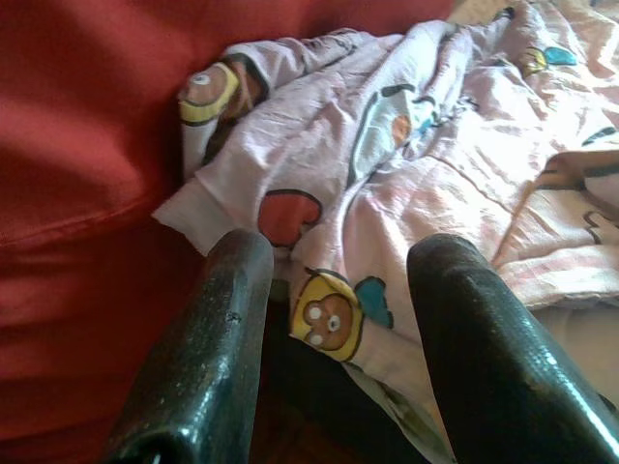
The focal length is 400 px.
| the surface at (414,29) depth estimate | 0.491 m |
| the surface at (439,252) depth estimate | 0.091 m |
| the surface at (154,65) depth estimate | 0.260 m |
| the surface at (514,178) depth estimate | 0.383 m |
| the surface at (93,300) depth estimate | 0.341 m |
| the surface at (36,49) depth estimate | 0.191 m |
